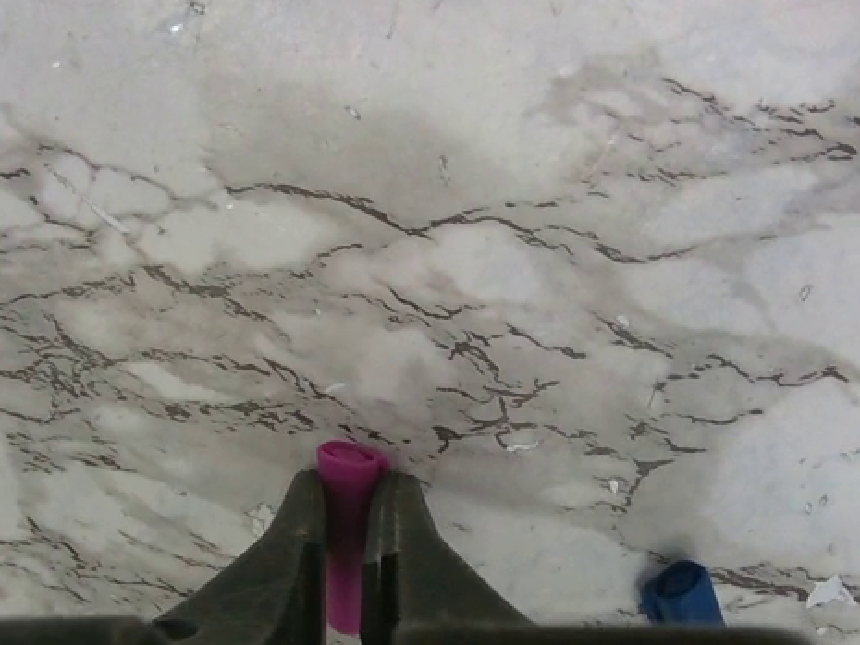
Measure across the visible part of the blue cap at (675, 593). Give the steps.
Real size ≈ 1.5 cm
Endpoints: (640, 593), (714, 593)
Size in the image = 714 − 640 = 74 px
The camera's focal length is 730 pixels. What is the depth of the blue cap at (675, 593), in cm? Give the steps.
Depth = focal length × real size ÷ size in the image = 730 × 1.5 ÷ 74 = 14.8 cm
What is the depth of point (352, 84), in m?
0.12
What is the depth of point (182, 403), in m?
0.15
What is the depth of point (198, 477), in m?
0.15
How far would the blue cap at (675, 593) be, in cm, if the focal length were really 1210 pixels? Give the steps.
Depth = focal length × real size ÷ size in the image = 1210 × 1.5 ÷ 74 = 24.5 cm
